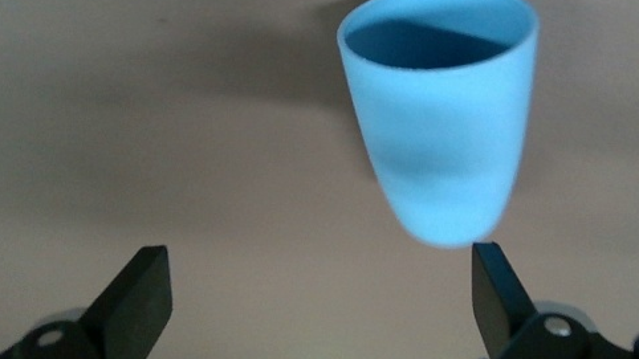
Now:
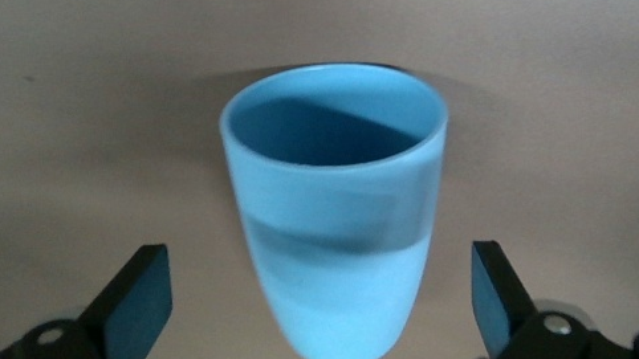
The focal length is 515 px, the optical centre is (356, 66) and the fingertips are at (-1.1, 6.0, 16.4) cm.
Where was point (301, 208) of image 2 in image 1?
[407, 105]
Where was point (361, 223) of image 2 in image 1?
[461, 118]
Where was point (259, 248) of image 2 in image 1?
[375, 148]
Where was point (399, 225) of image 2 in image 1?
[496, 123]
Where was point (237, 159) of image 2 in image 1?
[353, 67]
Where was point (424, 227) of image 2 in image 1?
[523, 124]
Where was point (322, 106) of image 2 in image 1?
[423, 24]
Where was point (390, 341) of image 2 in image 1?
[493, 221]
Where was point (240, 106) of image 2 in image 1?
[353, 27]
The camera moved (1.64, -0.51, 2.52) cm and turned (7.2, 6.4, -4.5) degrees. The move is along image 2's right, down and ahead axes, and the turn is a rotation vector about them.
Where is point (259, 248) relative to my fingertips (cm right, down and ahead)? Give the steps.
Same point in image 1: (375, 148)
Lens distortion: small
With the camera's turn undone = (375, 148) rotated by (-7.2, -6.4, 4.5) degrees = (308, 215)
Disparity in x = 308 - 259 = 49 px
Pixels from centre = 308 - 356 = -48 px
Depth = (focal length * move right - pixels from centre * move ahead) / disparity = (515 * 1.64 - (-48) * 2.52) / 49 = (844.6 - (-120.96)) / 49 = 965.56 / 49 = 19.7 cm
Right of the camera = (x - centre x) * depth / focal length = (259 - 356) * 19.7 / 515 = -3.7 cm
Down from the camera = (y - centre y) * depth / focal length = (248 - 66) * 19.7 / 515 = 7.0 cm
Offset = (right, down, depth) - fingertips = (-3.7, 7.0, 19.7) - (-1.1, 6.0, 16.4) = (-2.6, 1.0, 3.3) cm
Would closing now pinch that exact spot? no
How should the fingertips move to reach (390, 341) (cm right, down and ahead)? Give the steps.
Same point in image 1: (493, 221)
Lens distortion: small
With the camera's turn undone = (493, 221) rotated by (-7.2, -6.4, 4.5) degrees = (423, 299)
Disparity in y = 299 - 341 = -42 px
Pixels from centre = 299 - 66 = 233 px
Depth = (focal length * move down - pixels from centre * move ahead) / disparity = (515 * (-0.51) - 233 * 2.52) / (-42) = (-262.65 - 587.16) / (-42) = -849.81 / (-42) = 20.2 cm
Right of the camera = (x - centre x) * depth / focal length = (390 - 356) * 20.2 / 515 = 1.3 cm
Down from the camera = (y - centre y) * depth / focal length = (341 - 66) * 20.2 / 515 = 10.8 cm
Offset = (right, down, depth) - fingertips = (1.3, 10.8, 20.2) - (-1.1, 6.0, 16.4) = (2.4, 4.8, 3.8) cm
Would closing now pinch that exact spot? no
